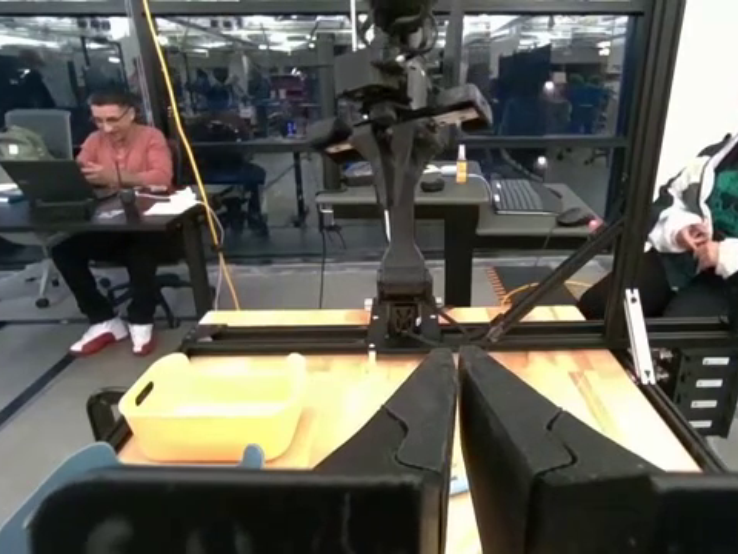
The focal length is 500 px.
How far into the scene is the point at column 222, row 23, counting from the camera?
around 327.3 cm
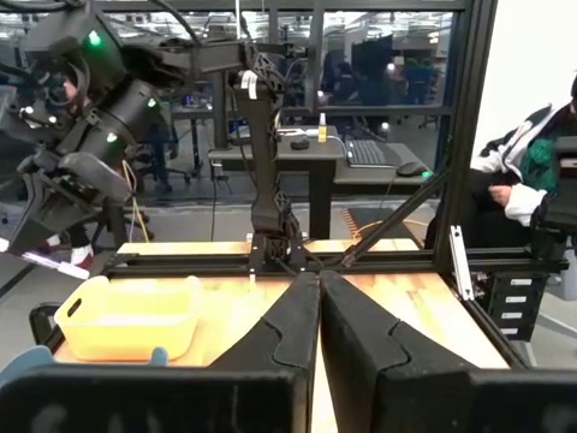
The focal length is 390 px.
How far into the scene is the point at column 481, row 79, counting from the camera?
around 70.2 cm
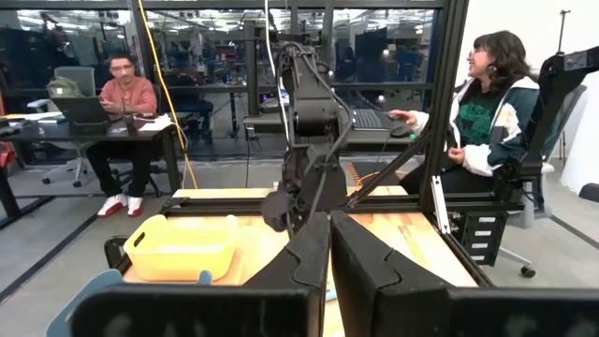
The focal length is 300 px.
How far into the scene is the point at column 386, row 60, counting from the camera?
around 344.8 cm
